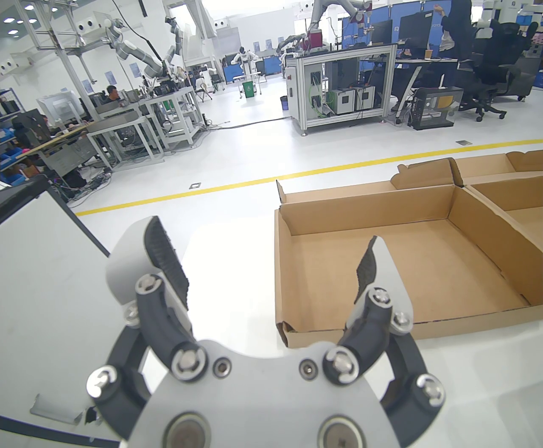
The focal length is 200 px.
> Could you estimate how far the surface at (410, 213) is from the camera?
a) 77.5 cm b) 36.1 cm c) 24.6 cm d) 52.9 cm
b
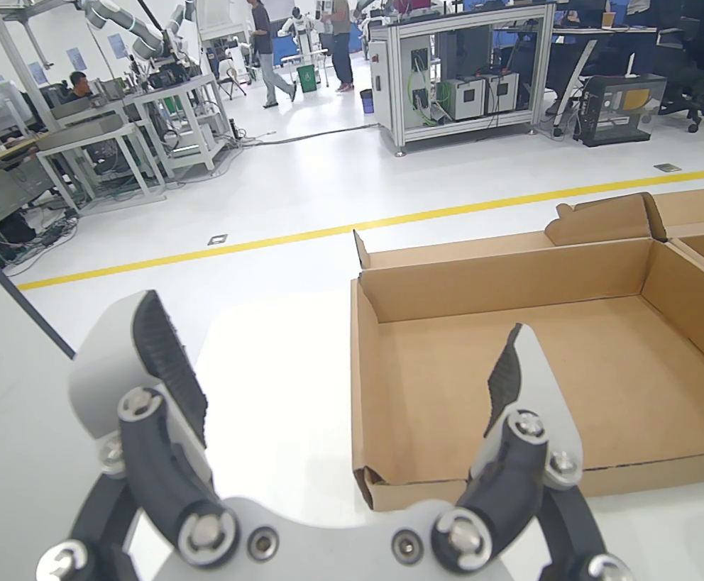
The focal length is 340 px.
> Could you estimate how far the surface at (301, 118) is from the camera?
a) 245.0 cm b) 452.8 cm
b
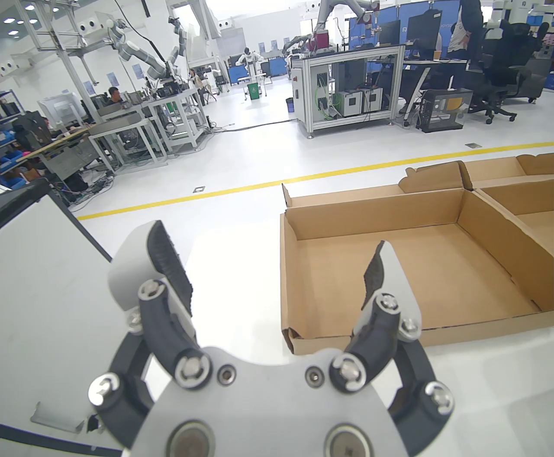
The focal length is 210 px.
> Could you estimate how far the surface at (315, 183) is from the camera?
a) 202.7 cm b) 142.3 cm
a
